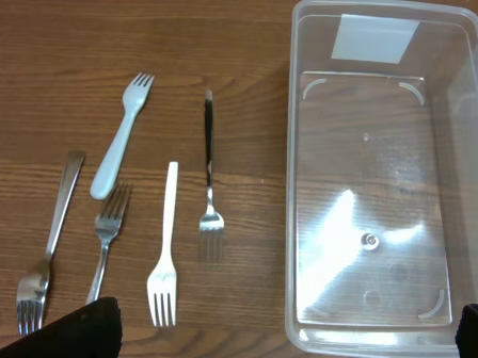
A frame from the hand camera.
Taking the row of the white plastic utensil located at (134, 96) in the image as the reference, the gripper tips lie below it.
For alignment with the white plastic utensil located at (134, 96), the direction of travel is left.
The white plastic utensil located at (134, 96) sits 39.3 cm from the camera.
